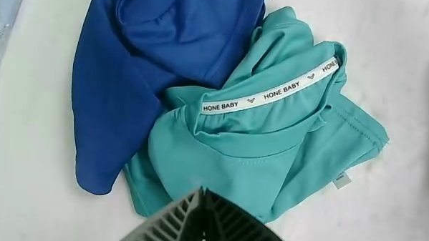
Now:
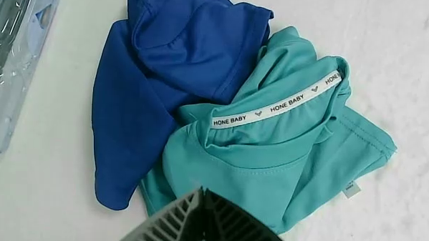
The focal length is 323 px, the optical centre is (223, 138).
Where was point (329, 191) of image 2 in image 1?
[319, 181]
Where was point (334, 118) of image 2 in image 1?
[329, 107]
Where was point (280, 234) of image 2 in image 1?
[268, 224]
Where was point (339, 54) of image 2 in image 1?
[336, 39]
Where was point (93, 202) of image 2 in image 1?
[73, 186]
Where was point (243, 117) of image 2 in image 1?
[234, 103]
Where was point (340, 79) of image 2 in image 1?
[337, 67]
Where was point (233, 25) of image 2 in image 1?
[227, 2]
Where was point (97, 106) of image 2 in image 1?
[77, 85]
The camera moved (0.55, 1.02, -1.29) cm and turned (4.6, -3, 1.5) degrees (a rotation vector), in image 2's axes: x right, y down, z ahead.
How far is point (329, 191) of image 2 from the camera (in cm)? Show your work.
Match in image 1: (319, 181)
Lens distortion: small
Without the rotation = (319, 181) rotated by (-4.6, 3, -1.5) degrees = (341, 206)
Shift in y = 206 - 191 = 15 px
Pixels from centre = 206 - 138 = 68 px
Depth = (focal length * move down - pixels from centre * move ahead) / shift = (323 * 1.02 - 68 * (-1.29)) / 15 = (329.46 - (-87.72)) / 15 = 417.18 / 15 = 27.8 cm
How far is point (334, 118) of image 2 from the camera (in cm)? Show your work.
Match in image 1: (329, 107)
Lens distortion: small
Without the rotation = (329, 107) rotated by (-4.6, 3, -1.5) degrees = (347, 130)
Shift in x = 347 - 334 = 13 px
Pixels from centre = 347 - 223 = 124 px
Depth = (focal length * move right - pixels from centre * move ahead) / shift = (323 * 0.55 - 124 * (-1.29)) / 13 = (177.65 - (-159.96)) / 13 = 337.61 / 13 = 26.0 cm
